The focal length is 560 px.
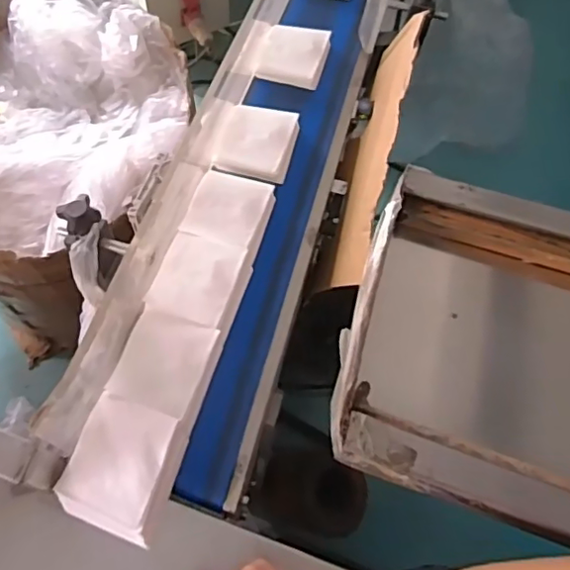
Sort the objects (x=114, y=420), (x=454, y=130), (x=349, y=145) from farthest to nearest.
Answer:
(x=454, y=130) → (x=349, y=145) → (x=114, y=420)

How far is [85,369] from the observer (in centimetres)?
53.3

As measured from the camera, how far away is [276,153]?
0.704m

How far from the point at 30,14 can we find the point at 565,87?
192.9 centimetres

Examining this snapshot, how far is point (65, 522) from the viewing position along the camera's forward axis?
58.4cm

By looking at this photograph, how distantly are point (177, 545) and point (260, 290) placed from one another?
10.04 inches

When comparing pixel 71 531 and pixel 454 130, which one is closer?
pixel 71 531

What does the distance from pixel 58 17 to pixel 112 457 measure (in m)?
0.940

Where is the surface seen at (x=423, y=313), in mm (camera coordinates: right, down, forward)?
(596, 89, 2682)

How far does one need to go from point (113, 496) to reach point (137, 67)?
2.785 ft

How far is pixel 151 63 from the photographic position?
1098mm

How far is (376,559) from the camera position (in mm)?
1162

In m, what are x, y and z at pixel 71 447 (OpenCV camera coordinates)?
(-0.214, 0.153, 0.579)

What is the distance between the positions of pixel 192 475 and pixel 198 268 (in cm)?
20.5

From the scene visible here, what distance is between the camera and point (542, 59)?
216.4 cm

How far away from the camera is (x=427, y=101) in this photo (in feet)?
4.283

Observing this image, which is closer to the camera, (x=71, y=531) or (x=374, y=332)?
(x=71, y=531)

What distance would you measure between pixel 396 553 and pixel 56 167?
3.066 feet

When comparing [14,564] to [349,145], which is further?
[349,145]

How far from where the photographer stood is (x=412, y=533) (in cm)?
115.9

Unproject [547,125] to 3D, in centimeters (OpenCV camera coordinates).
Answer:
(101.8, -64.8, 224.8)

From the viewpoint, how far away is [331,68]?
80.3 cm

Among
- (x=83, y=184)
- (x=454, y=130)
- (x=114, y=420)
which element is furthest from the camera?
(x=454, y=130)
